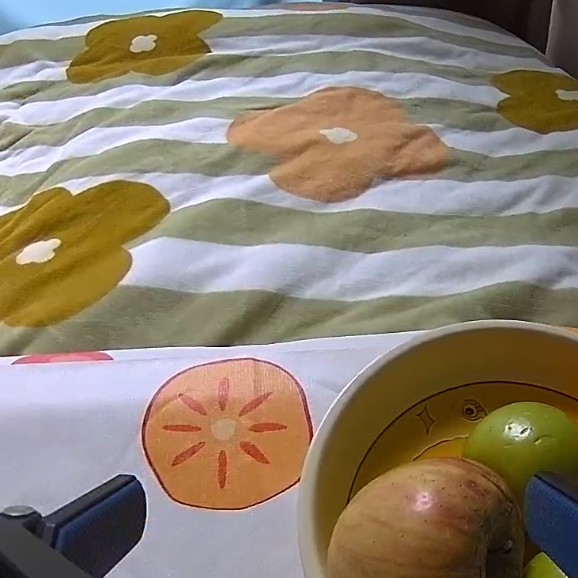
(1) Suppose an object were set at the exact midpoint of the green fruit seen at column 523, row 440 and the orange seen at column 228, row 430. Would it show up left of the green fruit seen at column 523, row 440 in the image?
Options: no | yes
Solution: yes
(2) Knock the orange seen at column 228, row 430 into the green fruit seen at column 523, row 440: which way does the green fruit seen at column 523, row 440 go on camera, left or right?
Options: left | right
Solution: right
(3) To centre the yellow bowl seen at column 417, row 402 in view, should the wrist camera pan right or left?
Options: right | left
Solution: right
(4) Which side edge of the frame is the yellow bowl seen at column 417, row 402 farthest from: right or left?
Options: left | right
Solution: left
